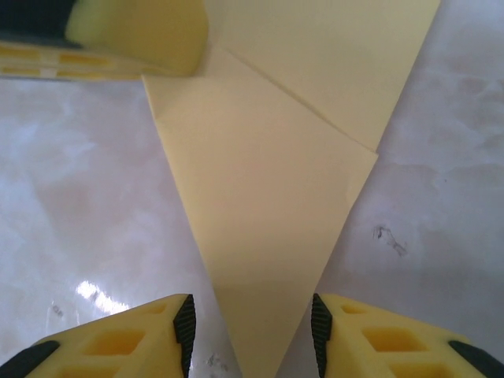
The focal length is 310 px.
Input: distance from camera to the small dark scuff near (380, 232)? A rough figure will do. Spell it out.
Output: eleven centimetres
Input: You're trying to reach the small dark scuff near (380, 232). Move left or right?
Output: right
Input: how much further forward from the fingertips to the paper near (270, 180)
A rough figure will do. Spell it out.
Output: four centimetres
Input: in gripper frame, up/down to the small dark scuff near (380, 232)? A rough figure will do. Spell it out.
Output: one centimetre up
